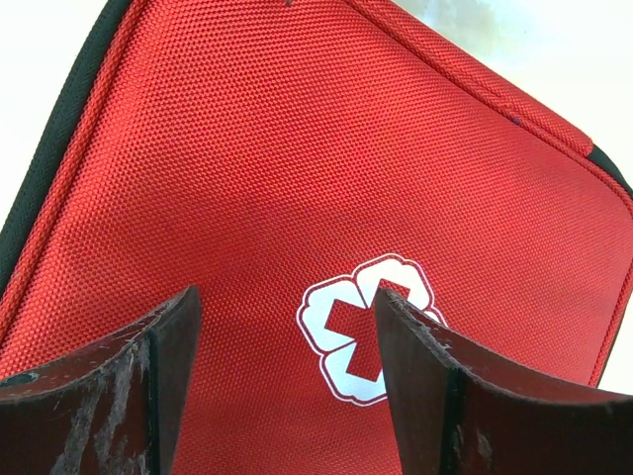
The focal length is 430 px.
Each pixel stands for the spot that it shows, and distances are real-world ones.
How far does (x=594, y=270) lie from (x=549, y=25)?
0.195 metres

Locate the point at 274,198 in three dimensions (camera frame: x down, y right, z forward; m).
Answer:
(-0.013, -0.015, 0.146)

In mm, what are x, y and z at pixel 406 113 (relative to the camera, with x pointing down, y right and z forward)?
(-47, 34, 165)

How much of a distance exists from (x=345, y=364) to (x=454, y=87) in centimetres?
11.7

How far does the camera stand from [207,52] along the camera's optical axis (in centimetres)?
13.4

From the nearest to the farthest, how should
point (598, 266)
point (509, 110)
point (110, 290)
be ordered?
point (110, 290)
point (509, 110)
point (598, 266)

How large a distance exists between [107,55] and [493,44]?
10.10 inches

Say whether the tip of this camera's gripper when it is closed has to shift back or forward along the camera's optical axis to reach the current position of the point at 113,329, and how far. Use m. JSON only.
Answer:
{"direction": "back", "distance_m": 0.020}

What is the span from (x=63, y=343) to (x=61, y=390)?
0.226 ft

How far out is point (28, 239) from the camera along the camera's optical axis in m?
0.117

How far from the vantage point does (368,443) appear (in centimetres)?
16.7

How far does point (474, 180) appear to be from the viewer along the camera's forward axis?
17.9 cm

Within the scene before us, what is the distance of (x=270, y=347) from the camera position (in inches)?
5.88

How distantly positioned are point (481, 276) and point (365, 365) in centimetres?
6.2

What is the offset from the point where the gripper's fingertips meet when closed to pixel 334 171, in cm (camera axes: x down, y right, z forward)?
(-4.5, 1.7, 0.6)

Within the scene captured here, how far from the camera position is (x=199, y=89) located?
0.134 m

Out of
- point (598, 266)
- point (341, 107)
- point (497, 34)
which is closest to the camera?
point (341, 107)

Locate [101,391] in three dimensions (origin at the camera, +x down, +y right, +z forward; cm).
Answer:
(2.7, -3.7, 7.2)

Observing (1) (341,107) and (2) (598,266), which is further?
(2) (598,266)

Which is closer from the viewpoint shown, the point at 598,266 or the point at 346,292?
the point at 346,292

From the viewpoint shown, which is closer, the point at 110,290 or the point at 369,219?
the point at 110,290

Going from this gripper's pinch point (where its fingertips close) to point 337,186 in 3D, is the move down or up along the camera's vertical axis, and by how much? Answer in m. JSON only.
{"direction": "up", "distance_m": 0.040}

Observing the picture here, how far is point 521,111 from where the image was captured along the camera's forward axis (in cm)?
18.6

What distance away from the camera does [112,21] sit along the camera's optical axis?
12.3 cm

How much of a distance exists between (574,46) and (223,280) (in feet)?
1.045

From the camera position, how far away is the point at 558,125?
0.195 m

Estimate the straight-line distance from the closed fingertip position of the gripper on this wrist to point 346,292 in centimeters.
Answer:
2.4
